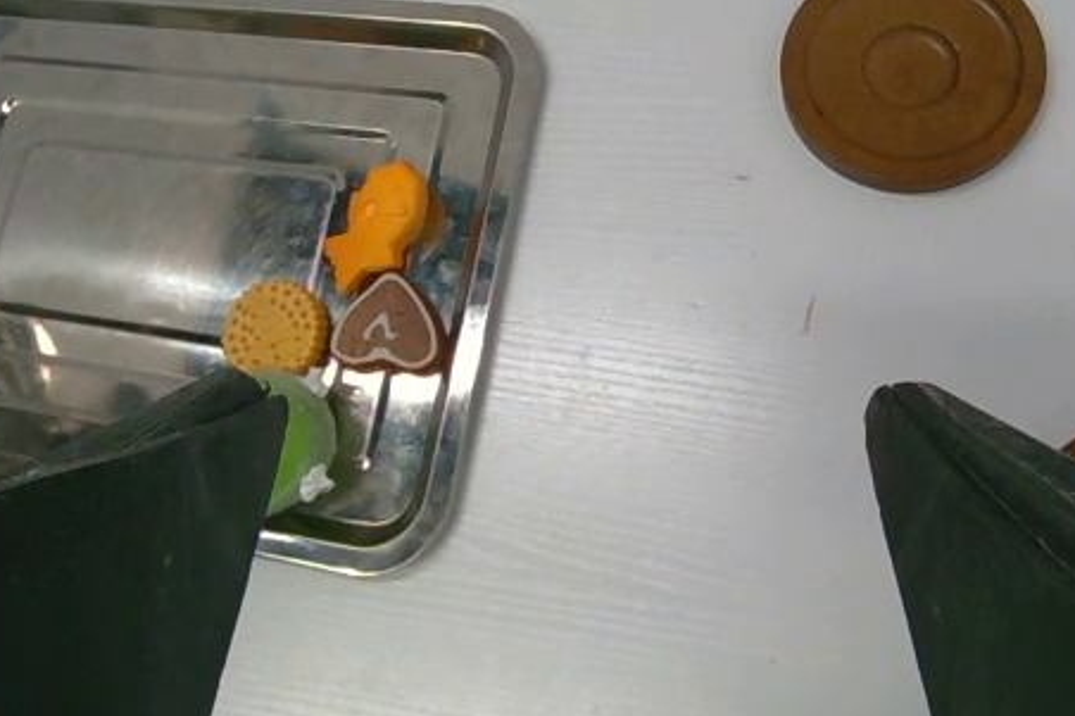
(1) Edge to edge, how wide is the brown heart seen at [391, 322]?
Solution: 4.7 centimeters
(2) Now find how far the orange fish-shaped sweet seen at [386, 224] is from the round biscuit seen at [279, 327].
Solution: 6.5 centimeters
